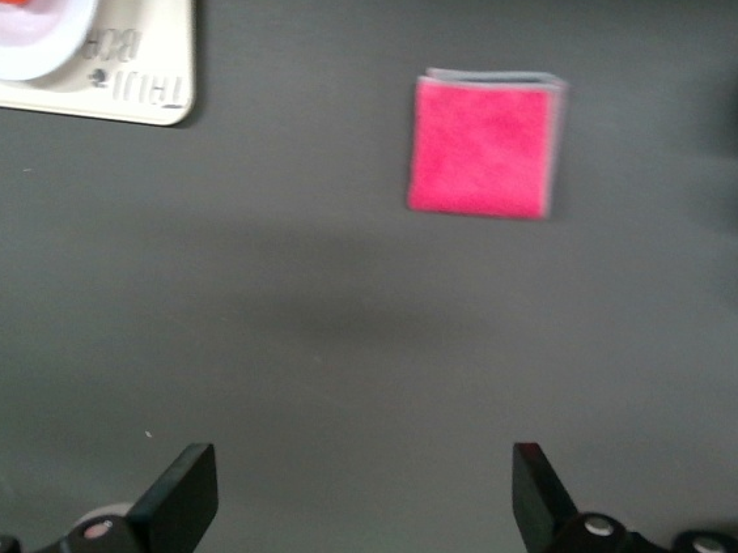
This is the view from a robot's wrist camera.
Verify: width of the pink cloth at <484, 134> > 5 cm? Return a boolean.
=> True
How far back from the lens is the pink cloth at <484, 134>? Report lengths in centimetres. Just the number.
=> 43.7
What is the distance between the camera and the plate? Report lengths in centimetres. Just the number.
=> 51.4
